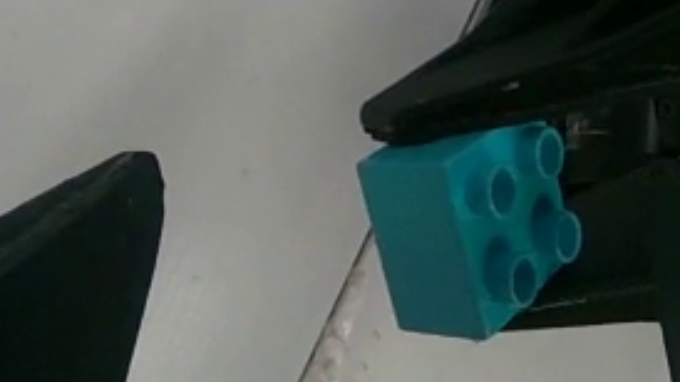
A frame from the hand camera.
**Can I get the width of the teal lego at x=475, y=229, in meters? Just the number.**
0.034

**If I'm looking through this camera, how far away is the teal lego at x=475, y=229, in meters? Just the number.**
0.158

